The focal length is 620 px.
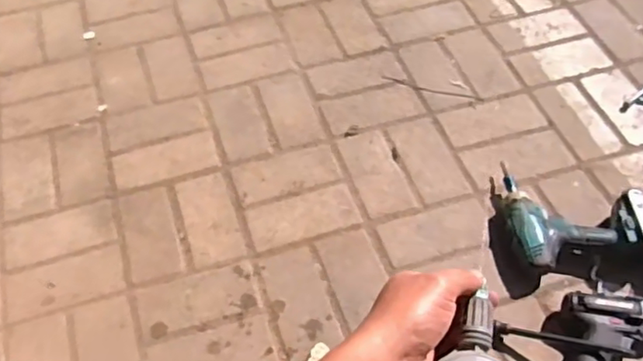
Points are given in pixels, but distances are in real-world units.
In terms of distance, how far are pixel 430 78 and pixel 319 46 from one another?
23.6cm

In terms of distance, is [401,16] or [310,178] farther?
[401,16]

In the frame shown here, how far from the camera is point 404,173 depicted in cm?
108.8

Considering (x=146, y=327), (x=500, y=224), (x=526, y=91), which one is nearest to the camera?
(x=146, y=327)

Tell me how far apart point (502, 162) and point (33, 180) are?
82.0 centimetres

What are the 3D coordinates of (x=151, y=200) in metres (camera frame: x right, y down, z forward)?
(-0.294, 0.036, 1.051)

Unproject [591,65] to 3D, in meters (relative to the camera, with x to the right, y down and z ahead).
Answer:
(0.511, -0.214, 1.230)

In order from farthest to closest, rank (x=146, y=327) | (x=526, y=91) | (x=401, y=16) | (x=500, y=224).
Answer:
1. (x=401, y=16)
2. (x=526, y=91)
3. (x=500, y=224)
4. (x=146, y=327)

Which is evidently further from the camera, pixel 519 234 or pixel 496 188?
pixel 496 188

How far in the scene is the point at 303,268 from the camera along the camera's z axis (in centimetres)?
98.2

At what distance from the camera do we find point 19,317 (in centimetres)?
92.8

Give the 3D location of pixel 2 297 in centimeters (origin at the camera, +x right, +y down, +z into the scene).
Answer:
(-50.9, 18.7, 94.6)

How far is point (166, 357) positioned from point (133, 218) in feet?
0.86

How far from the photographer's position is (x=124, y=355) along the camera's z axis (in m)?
0.88

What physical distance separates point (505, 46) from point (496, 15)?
10.4 centimetres

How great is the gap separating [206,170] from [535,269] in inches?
22.57

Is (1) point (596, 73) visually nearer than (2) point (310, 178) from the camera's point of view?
No

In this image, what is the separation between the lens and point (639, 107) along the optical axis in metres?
1.17

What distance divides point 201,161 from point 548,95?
65.6 centimetres

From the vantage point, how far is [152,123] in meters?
1.16

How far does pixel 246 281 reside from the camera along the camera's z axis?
957 millimetres

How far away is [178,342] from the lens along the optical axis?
2.913ft

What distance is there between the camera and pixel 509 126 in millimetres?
1149
